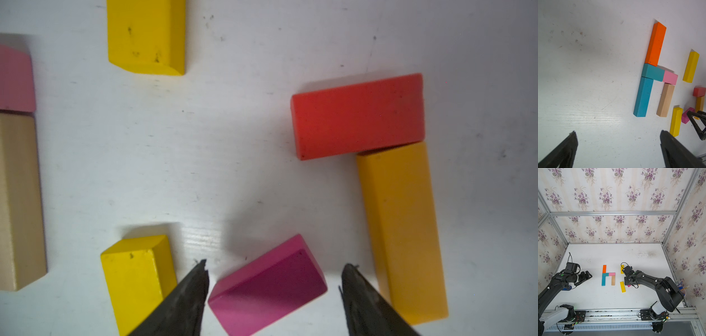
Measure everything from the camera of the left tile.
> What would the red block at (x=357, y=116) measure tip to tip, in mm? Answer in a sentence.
The estimated length of the red block at (x=357, y=116) is 62 millimetres.
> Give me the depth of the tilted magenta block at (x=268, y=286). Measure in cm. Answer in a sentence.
Measured from the camera, the tilted magenta block at (x=268, y=286) is 9.6 centimetres away.
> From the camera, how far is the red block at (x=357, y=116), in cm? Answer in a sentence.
Relative to the camera, the red block at (x=357, y=116) sits at a depth of 8.9 centimetres.
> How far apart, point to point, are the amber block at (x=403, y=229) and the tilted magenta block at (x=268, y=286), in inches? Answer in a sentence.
From the amber block at (x=403, y=229) to the tilted magenta block at (x=268, y=286) it is 2.9 inches.
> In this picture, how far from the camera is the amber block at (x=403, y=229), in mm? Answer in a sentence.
The distance from the camera to the amber block at (x=403, y=229) is 95 millimetres.
